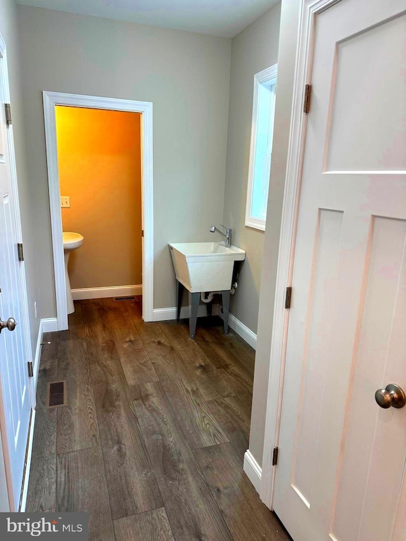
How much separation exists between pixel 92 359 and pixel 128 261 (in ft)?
5.81

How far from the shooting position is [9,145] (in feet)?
6.53

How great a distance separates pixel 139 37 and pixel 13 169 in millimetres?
1917

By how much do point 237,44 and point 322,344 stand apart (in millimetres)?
3069

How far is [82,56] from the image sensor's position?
304 cm

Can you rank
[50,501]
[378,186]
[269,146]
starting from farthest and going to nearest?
[269,146] → [50,501] → [378,186]

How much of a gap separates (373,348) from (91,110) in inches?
154

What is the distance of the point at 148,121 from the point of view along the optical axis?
3.32 m

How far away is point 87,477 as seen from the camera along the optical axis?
1803mm

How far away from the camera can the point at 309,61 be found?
123cm

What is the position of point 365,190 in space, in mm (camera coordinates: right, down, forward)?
(467, -230, 1053)

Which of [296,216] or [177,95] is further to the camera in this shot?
[177,95]

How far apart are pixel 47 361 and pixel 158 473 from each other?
1.50 meters

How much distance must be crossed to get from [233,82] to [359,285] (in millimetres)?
2945

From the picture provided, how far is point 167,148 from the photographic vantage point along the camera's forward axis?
3439 mm

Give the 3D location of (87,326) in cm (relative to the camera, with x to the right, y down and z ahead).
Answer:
(-114, 56, 361)

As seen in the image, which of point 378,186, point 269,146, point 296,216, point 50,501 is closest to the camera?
point 378,186

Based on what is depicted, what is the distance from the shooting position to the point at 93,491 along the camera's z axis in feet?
5.63

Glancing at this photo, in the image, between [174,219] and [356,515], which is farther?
[174,219]

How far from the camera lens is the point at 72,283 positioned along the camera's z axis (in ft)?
14.3

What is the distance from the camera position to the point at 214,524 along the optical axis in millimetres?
1574

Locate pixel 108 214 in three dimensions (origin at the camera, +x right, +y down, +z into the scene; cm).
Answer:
(-112, -66, 433)

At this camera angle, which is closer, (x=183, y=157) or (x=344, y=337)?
(x=344, y=337)
